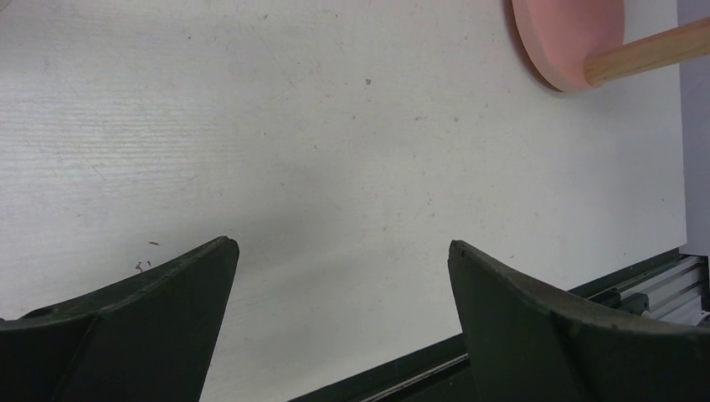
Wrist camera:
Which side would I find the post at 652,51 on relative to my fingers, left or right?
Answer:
right
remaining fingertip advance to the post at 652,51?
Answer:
about 231 mm
